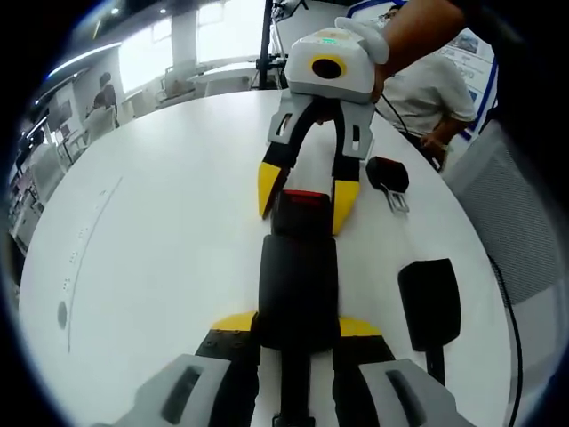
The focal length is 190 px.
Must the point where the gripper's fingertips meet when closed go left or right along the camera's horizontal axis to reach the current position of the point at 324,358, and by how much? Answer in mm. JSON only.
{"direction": "right", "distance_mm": 19}

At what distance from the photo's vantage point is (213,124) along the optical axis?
31.3cm

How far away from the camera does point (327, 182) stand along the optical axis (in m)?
0.216

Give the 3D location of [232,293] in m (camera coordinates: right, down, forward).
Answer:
(-0.047, 0.049, 0.134)

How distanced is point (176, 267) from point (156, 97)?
120.19 inches

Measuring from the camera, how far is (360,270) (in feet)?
0.497

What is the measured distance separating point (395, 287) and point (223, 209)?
180mm

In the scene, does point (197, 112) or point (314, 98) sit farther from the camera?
point (197, 112)

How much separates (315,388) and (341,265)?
102mm

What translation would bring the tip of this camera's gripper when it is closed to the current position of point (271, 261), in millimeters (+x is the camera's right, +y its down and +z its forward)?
(-17, -38, 3)

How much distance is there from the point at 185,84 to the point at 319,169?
281.2 centimetres

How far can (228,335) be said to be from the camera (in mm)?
79

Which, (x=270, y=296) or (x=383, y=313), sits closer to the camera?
(x=270, y=296)

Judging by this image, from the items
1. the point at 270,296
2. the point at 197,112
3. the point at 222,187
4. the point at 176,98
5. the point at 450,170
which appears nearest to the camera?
the point at 270,296

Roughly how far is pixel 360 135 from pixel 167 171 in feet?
0.835

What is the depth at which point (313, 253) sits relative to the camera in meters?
0.121

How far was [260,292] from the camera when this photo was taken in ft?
0.356

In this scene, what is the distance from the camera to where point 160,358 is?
0.092m

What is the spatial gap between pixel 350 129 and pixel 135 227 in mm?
251

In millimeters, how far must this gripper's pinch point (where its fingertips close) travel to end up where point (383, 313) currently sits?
72

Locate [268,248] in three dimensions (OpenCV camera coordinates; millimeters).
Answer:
(-16, 13, 123)

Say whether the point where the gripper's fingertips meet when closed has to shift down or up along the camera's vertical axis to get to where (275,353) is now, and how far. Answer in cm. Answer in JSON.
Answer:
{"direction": "down", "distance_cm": 2.7}

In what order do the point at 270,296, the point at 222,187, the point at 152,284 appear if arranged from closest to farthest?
the point at 270,296, the point at 152,284, the point at 222,187

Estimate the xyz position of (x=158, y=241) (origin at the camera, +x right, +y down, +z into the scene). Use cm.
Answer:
(-13.5, 1.2, 15.4)

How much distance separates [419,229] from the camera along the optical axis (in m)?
0.184

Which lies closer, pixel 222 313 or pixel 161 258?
pixel 222 313

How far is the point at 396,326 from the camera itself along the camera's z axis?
0.122 m
